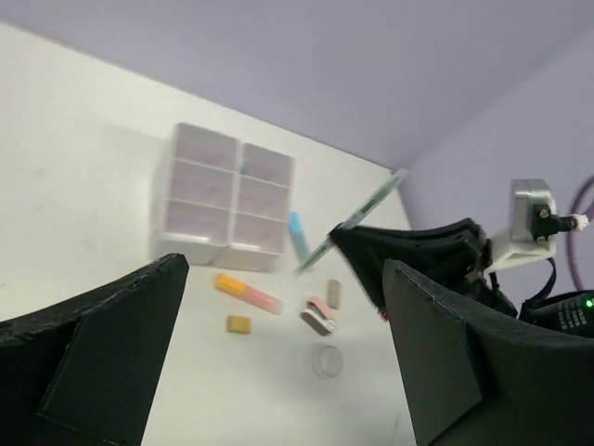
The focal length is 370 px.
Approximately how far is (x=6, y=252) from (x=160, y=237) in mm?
168

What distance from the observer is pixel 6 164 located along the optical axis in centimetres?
46.1

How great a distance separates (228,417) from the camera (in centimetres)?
46.9

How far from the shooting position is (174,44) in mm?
627

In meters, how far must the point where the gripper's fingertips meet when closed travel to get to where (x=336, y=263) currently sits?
0.58

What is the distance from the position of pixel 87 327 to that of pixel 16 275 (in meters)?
0.43

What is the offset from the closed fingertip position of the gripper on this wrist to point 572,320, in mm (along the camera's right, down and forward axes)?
(195, 48, 98)

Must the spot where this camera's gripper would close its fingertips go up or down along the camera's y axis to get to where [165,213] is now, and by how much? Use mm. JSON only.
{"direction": "up", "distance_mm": 34}

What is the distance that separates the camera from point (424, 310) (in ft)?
0.33

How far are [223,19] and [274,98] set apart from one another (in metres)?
0.19

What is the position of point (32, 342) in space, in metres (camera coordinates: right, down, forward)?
(-0.049, 0.021, 0.066)

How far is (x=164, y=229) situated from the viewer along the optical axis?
0.53 m

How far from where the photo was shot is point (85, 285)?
17.61 inches

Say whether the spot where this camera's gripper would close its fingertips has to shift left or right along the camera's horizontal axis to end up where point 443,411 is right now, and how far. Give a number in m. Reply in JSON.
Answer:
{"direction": "right", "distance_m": 0.042}

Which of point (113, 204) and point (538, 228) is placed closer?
point (538, 228)

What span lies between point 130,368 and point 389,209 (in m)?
0.88

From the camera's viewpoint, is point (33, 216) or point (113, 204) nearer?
point (33, 216)

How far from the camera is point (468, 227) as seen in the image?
0.30m

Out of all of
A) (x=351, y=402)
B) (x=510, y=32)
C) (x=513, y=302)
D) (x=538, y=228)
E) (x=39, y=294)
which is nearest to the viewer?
(x=538, y=228)

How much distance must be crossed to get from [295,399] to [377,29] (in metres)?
0.64

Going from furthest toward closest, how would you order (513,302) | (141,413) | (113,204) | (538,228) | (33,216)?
(513,302) > (113,204) > (33,216) > (538,228) > (141,413)

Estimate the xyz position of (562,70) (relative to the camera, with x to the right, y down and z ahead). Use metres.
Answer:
(0.547, -0.321, 0.741)

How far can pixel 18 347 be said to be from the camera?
6.3 centimetres

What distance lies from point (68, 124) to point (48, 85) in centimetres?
7.5

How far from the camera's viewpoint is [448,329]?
8.5 cm

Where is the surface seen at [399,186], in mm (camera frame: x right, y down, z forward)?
(297, -116, 1054)

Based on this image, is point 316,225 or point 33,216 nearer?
point 33,216
